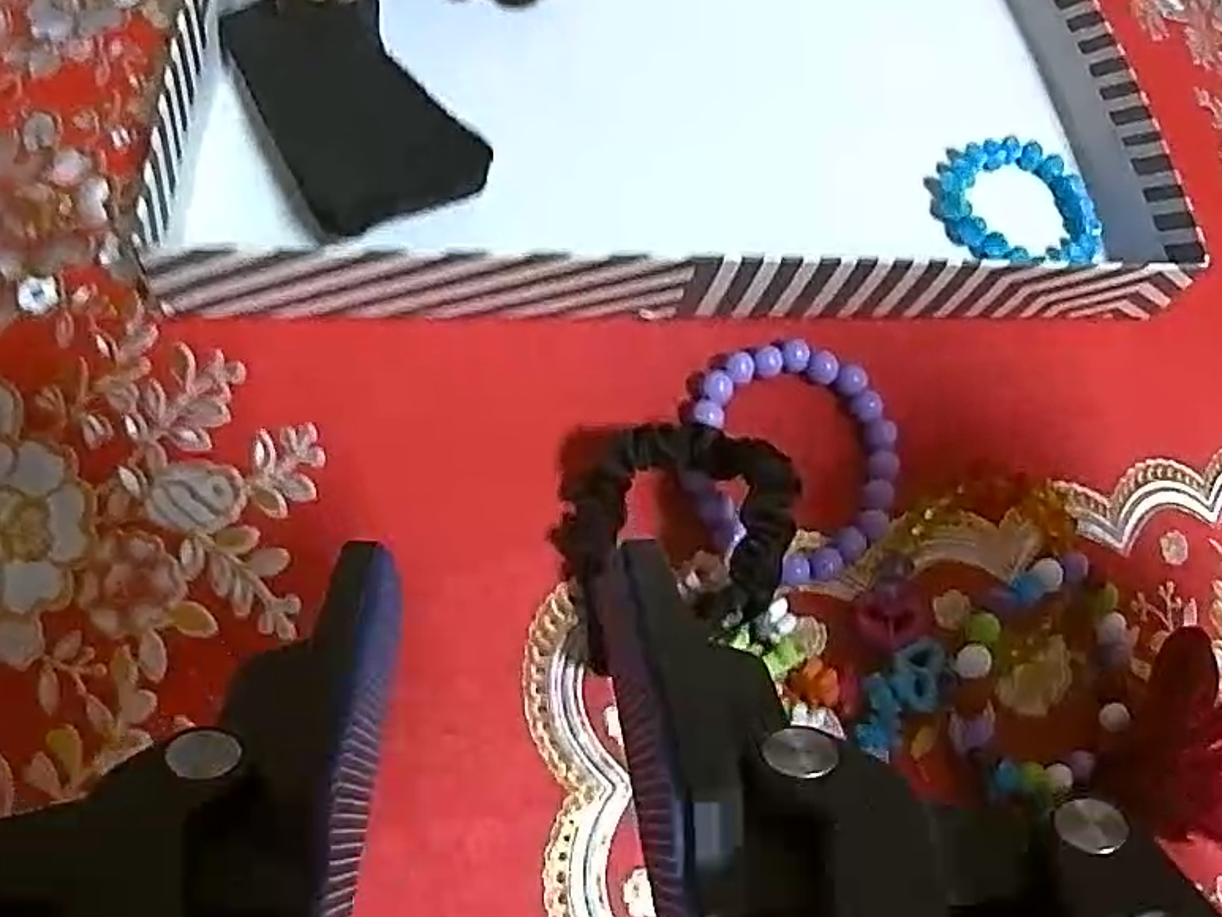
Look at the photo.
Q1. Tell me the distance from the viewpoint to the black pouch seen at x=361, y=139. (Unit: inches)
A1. 10.6 in or so.

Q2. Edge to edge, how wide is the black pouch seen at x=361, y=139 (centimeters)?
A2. That'd be about 4.5 cm.

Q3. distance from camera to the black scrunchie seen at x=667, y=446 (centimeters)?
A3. The camera is 24.1 cm from the black scrunchie seen at x=667, y=446.

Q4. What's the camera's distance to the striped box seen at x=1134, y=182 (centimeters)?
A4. Roughly 29.4 cm.

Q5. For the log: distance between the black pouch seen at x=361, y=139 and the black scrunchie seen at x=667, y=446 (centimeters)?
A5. Looks like 12.0 cm.

